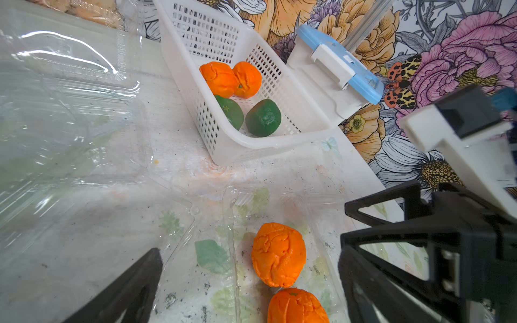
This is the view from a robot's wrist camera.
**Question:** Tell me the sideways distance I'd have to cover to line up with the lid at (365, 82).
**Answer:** right: 22.9cm

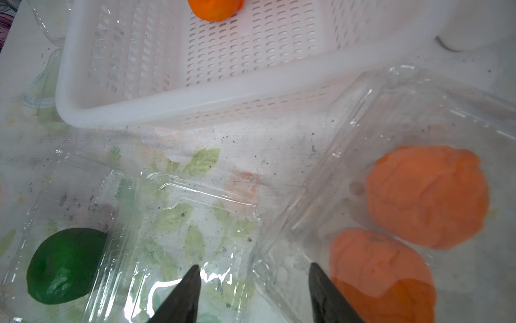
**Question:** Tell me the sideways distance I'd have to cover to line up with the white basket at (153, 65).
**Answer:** left: 12.2cm

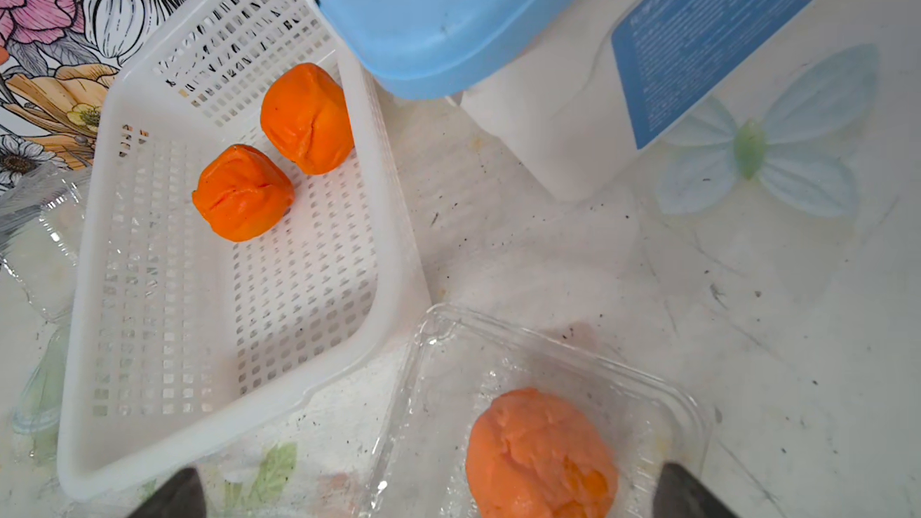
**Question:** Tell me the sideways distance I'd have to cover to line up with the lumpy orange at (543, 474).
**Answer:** right: 4.7cm

